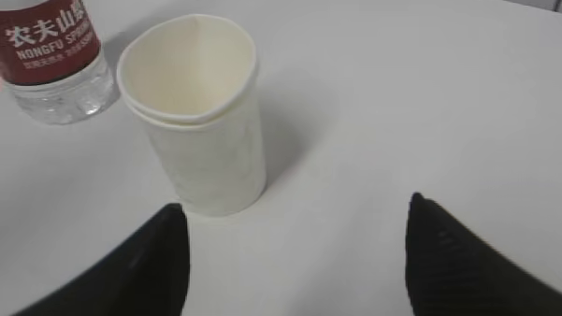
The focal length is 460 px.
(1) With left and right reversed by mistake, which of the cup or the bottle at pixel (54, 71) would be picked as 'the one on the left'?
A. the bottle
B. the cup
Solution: B
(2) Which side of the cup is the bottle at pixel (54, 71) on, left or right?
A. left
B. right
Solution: A
